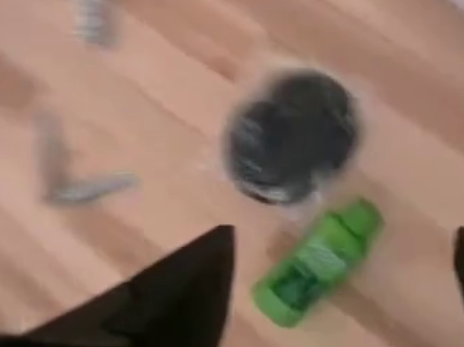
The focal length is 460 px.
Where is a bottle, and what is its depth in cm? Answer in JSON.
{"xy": [316, 260], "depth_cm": 28.6}
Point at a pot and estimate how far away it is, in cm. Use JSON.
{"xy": [291, 133], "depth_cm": 30.4}
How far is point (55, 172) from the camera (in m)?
0.37
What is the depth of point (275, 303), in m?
0.30
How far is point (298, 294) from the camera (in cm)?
29.2
